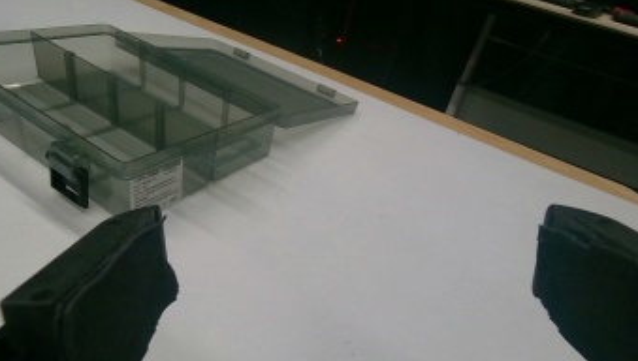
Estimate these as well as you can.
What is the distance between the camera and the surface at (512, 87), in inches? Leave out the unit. 64.6
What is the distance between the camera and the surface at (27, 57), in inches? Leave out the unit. 12.4
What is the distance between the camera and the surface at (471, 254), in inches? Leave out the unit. 10.6
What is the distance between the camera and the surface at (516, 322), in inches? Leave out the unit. 8.9
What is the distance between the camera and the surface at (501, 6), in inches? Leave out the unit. 46.1
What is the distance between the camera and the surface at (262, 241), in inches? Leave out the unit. 9.2
